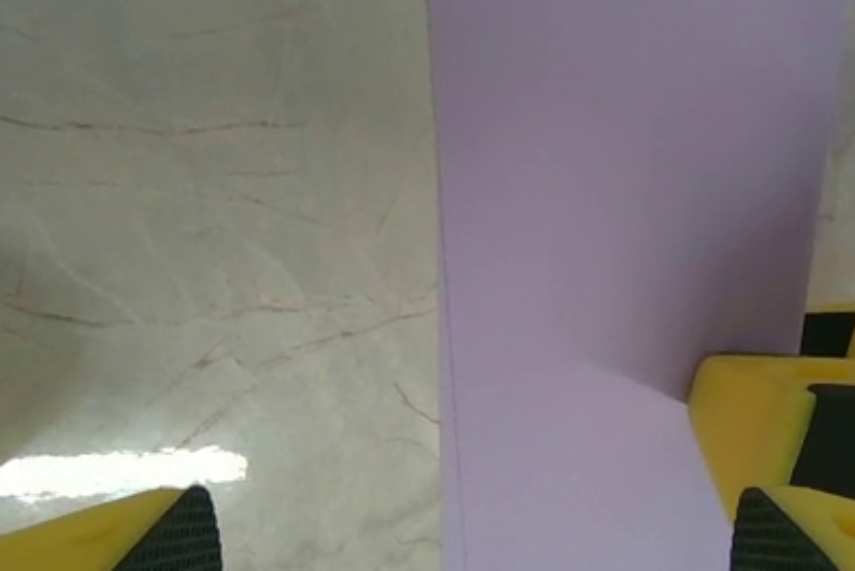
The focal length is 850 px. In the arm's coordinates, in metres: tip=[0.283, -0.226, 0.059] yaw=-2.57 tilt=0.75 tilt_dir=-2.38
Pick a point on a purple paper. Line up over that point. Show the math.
Purple paper: at (638, 57)
Going straight down, the gripper lands at: (276, 390)
Error right in the image: about 0.077 m
Error up in the image: about 0.041 m
Image right, in the arm's axes = (cos(yaw), sin(yaw)) = (cos(-2.57), sin(-2.57)) = (-0.841, -0.541)
Image up, in the arm's axes = (-sin(yaw), cos(yaw)) = (0.541, -0.841)
Move = error right * image right + error up * image up = 0.077 * (-0.841, -0.541) + 0.041 * (0.541, -0.841) = (-0.043, -0.076) m
Goal = tip + move = (0.283, -0.226) + (-0.043, -0.076) = (0.240, -0.302) m
Distance to move = sqrt((-0.043)^2 + (-0.076)^2) = 0.087 m
Lined up before the move (within 0.02 m)? 0.087 >= 0.02, so no
